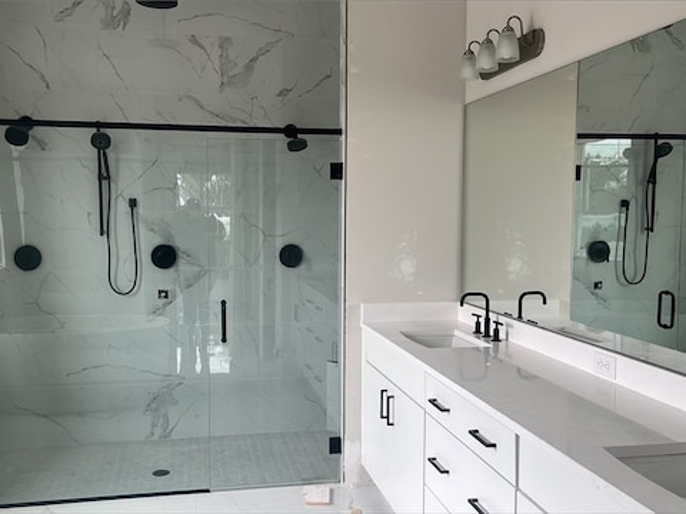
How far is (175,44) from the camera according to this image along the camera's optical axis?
12.7ft

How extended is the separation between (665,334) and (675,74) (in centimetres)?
84

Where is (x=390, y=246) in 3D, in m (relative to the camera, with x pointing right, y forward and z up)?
(0.26, 3.38, 0.06)

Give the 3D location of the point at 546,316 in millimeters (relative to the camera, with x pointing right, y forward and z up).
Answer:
(887, 2742, -259)

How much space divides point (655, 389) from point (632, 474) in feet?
2.36

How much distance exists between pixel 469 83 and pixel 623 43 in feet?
3.96

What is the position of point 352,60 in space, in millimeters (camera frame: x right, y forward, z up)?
(47, 3268, 1043)

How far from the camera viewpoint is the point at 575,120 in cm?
263

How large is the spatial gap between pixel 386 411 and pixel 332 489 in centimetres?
75

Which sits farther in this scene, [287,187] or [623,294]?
[287,187]

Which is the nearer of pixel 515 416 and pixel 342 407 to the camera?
pixel 515 416

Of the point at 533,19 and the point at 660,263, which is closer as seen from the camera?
the point at 660,263

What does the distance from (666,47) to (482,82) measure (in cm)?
126

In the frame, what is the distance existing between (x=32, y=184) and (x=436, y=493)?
9.72ft

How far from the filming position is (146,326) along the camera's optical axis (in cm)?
386

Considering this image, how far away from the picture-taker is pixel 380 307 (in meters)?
3.39

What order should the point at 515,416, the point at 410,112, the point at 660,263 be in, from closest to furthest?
the point at 515,416 < the point at 660,263 < the point at 410,112

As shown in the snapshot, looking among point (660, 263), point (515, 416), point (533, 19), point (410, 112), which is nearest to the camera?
point (515, 416)

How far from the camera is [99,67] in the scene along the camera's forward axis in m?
3.81

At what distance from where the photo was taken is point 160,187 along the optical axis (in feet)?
12.3

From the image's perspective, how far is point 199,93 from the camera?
3.94m

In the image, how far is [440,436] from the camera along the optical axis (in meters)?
2.29

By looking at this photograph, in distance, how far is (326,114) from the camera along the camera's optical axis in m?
3.61
